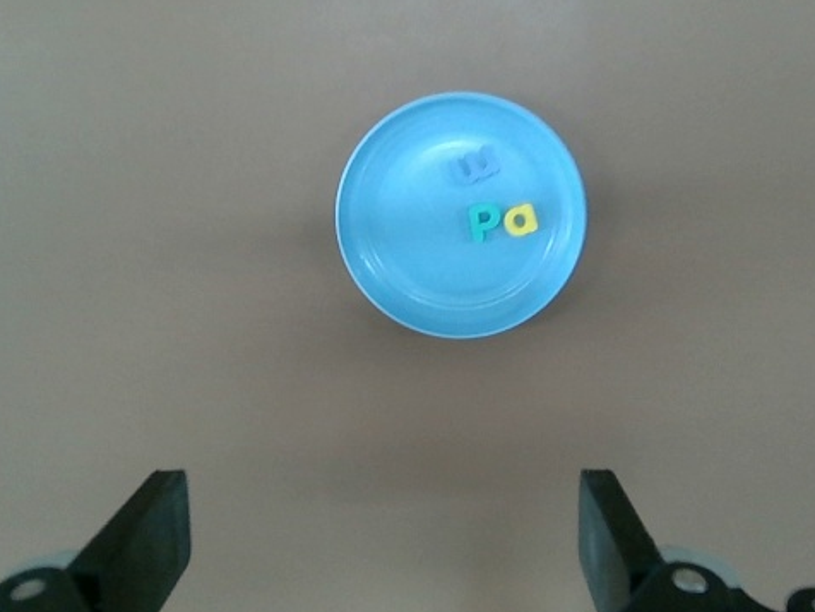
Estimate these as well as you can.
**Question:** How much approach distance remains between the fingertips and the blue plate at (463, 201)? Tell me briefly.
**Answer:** Around 38.1 centimeters forward.

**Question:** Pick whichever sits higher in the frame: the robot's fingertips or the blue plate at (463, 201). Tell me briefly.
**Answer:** The blue plate at (463, 201) is higher in the frame.

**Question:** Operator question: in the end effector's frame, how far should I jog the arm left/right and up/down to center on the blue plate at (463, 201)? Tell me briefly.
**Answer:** You'd move 3.8 centimeters right and 5.5 centimeters up.

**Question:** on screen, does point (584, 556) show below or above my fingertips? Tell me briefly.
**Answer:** Point (584, 556) appears below the fingertips in the picture.

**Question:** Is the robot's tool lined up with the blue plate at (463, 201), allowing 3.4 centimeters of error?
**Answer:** no

